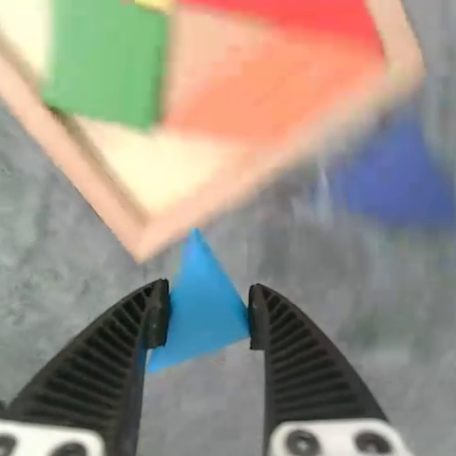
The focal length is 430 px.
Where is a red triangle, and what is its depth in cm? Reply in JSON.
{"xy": [347, 18], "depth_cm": 13.2}
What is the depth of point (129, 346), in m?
0.100
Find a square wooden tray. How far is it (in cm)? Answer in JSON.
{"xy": [155, 185], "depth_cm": 15.9}
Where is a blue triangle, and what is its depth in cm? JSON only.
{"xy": [393, 182], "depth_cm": 16.1}
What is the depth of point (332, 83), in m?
0.140
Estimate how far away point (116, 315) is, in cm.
10.8
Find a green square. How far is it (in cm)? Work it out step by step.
Pixel: (106, 71)
Opposite edges: (52, 55), (164, 67)
Span in the image = √((164 − 52)² + (67 − 55)²) = 113 px
Real span ≈ 3.5 cm
Depth = focal length × real span / span in the image = 430 × 3.5 / 113 = 13.3 cm
